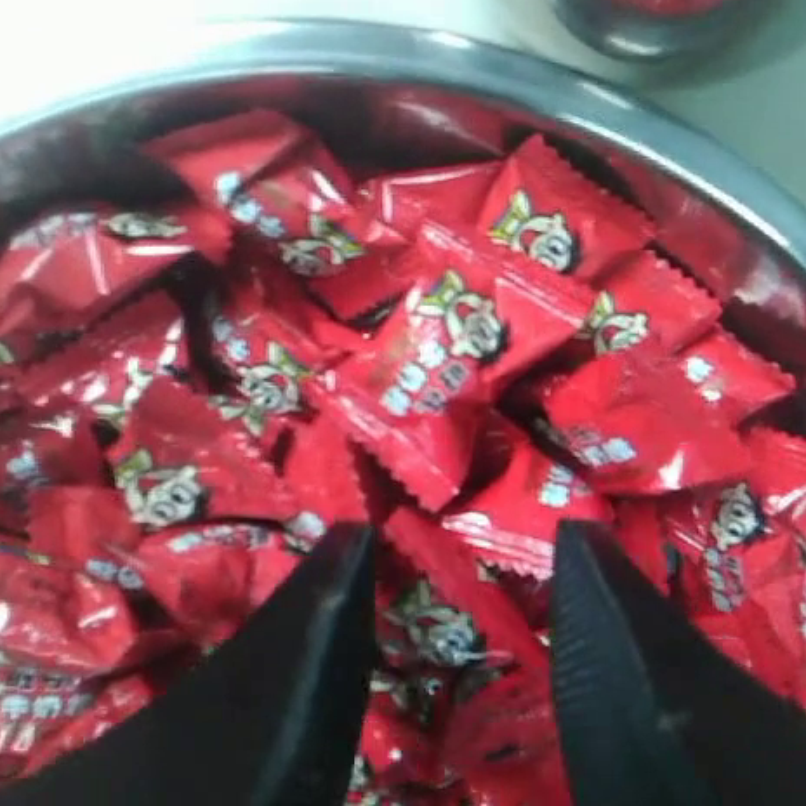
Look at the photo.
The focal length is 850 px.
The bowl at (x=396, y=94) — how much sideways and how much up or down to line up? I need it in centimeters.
left: 1, up: 6
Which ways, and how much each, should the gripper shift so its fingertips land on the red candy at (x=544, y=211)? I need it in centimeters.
right: 1, up: 4, forward: 4
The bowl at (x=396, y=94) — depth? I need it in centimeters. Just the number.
13
